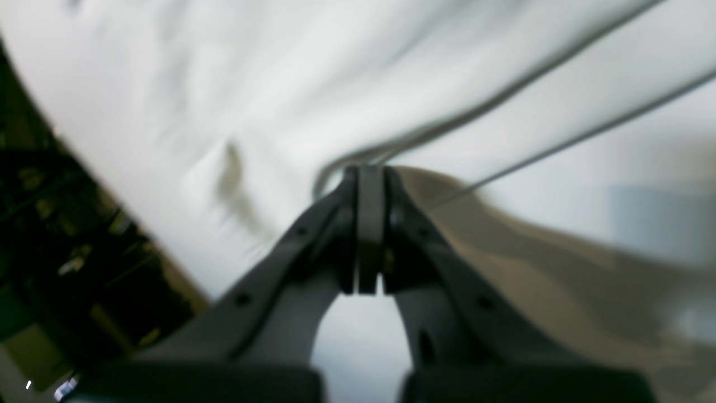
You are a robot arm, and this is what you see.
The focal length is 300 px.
Input: checking depth order, the point at (x=385, y=24) or the point at (x=84, y=43) nearer the camera?
Output: Pretty sure it's the point at (x=385, y=24).
Input: Need to know if the point at (x=551, y=145) is further from the camera than the point at (x=256, y=287).
Output: Yes
Input: I want to know how far the point at (x=693, y=154) is from the camera.
Output: Looks like 7.6 centimeters.
Input: What is the distance between the camera and the point at (x=169, y=228)?
Output: About 26.2 centimeters.
Input: What's the distance from my viewpoint to the point at (x=669, y=329)?
Output: 9.8 centimeters from the camera.
